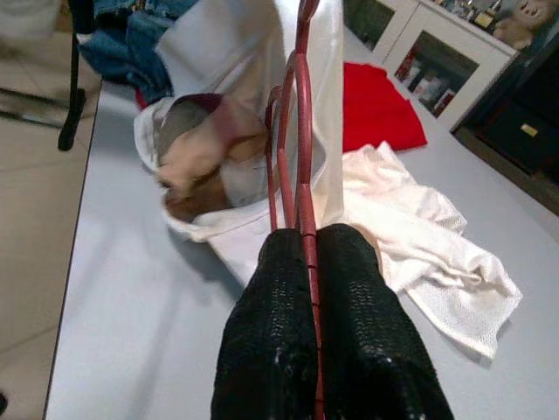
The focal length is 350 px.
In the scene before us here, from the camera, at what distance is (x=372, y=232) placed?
0.345m

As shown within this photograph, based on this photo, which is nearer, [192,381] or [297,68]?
[297,68]

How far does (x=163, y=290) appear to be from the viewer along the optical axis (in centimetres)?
23.3

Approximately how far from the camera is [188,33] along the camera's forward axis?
10.66 inches

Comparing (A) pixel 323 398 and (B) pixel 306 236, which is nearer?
(A) pixel 323 398

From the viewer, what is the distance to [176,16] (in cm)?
35.4

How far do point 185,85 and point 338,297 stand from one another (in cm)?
27.5

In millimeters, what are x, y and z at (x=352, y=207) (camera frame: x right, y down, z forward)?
(76, 2, 364)

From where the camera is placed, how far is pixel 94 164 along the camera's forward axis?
292mm

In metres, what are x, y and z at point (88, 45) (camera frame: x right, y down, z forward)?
(-0.187, -0.158, 0.345)

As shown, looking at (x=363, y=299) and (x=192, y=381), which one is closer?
(x=363, y=299)

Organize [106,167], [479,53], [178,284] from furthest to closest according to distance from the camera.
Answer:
[479,53] > [106,167] > [178,284]

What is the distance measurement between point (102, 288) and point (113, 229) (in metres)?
0.047

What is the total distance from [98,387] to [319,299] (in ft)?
0.546

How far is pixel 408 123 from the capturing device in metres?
0.646

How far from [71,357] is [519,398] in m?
0.344

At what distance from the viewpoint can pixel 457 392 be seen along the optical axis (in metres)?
0.275

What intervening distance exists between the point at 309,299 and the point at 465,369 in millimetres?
298

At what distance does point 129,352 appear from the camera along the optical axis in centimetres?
20.1

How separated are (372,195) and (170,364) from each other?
0.296m

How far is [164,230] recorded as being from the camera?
268 mm

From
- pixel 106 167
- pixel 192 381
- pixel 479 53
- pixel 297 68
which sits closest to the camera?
pixel 297 68

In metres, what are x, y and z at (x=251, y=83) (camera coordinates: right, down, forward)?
(-0.020, -0.088, 0.254)
